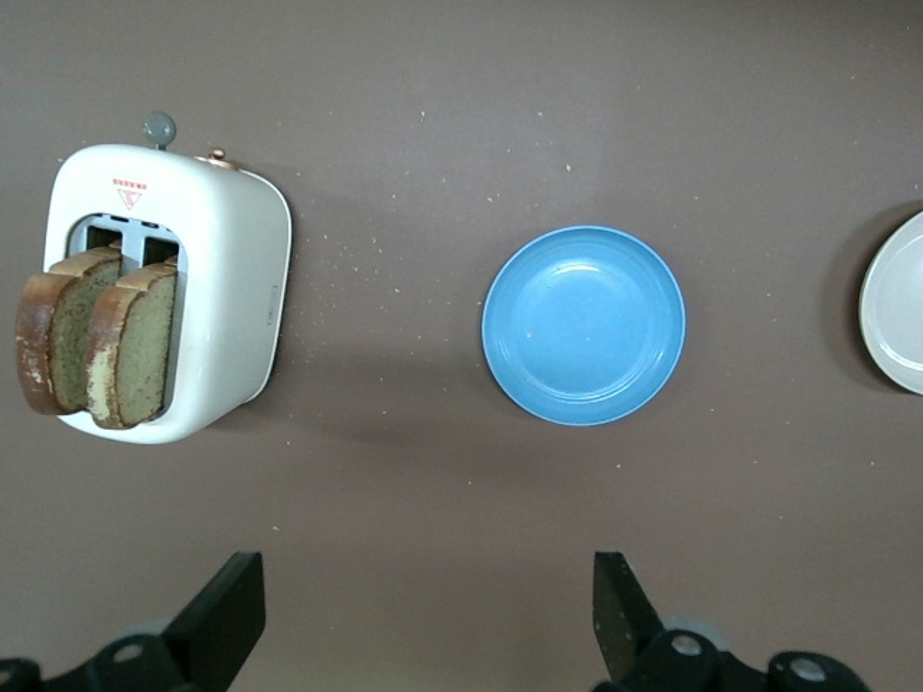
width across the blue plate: 8 in.
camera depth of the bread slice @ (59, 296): 14 in.
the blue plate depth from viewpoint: 22 in.
